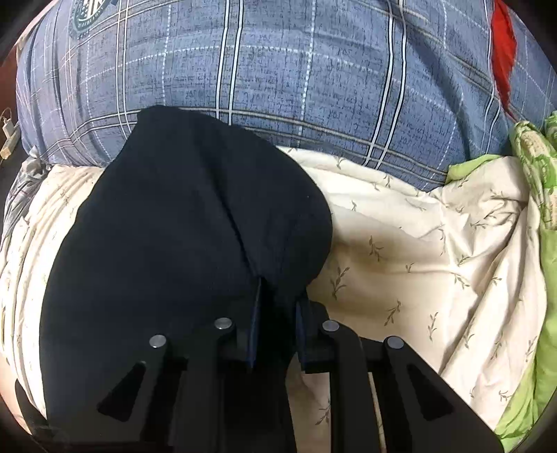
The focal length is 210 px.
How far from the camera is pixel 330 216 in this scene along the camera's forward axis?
15.4 cm

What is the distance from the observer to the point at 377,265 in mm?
159

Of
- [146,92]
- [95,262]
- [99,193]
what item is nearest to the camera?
[95,262]

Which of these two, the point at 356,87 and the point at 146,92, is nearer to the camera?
the point at 356,87

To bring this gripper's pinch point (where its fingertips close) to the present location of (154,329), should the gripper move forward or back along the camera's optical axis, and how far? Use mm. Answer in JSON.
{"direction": "back", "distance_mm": 30}

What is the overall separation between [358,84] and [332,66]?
2.8 centimetres

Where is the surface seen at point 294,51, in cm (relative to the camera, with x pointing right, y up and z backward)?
(1.6, 15.9, -14.1)

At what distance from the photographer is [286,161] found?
16.3 centimetres

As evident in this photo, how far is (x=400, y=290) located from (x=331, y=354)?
0.403ft

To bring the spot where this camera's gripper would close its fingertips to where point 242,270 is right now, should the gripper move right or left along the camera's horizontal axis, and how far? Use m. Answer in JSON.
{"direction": "left", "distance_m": 0.021}

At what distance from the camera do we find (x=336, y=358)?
0.198 feet

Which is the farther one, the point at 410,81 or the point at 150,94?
the point at 150,94

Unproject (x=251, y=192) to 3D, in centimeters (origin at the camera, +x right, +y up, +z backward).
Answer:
(-1.7, 2.5, -14.3)

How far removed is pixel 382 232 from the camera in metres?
0.162

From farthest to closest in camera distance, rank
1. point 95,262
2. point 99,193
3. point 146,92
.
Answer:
point 146,92 > point 99,193 > point 95,262

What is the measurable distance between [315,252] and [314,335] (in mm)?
64

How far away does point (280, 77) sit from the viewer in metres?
0.160

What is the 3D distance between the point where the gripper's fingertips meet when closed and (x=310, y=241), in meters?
0.035

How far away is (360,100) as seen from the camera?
15.7 centimetres

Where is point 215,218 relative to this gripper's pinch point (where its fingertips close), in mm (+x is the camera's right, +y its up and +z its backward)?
(-40, 43, -4)

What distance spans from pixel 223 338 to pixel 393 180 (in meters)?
0.218

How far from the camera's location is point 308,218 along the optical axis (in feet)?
0.459

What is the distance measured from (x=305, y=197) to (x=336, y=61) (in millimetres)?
129

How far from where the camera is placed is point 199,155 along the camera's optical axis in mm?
150

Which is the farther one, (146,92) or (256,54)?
(146,92)

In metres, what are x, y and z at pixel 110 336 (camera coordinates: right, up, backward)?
(-0.107, -0.069, -0.093)
